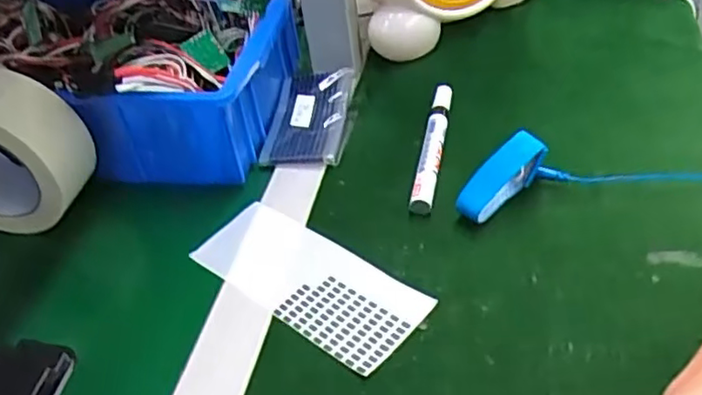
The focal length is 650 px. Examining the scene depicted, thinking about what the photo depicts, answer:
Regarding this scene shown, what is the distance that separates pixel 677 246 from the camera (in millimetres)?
394

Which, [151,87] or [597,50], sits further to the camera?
[597,50]

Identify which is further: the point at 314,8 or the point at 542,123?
the point at 314,8

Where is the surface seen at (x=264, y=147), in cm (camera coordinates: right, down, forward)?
(-7.1, -4.1, 53.2)

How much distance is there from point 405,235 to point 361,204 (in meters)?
0.045

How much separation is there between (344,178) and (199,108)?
0.116 m

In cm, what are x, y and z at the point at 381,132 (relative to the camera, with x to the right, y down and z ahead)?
(2.4, -5.1, 51.0)

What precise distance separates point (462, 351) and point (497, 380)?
2.5cm

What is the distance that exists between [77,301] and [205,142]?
17.0cm

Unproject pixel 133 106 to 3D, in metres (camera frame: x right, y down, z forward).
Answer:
(-0.151, -0.063, 0.450)

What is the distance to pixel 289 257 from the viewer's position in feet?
1.374

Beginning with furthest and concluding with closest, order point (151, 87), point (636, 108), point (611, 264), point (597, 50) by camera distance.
point (597, 50) > point (636, 108) > point (151, 87) > point (611, 264)

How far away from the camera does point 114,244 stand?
509 mm

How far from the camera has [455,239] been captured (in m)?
0.421

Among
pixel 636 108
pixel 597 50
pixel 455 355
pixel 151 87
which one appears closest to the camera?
pixel 455 355

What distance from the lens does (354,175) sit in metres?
0.479

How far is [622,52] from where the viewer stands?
542 mm

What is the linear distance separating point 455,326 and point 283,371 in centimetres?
10.1

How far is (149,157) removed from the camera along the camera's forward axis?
18.98 inches

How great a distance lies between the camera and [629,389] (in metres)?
0.326

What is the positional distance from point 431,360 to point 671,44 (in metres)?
0.378

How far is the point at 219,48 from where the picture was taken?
1.636ft

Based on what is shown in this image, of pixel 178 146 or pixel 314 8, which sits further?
pixel 314 8
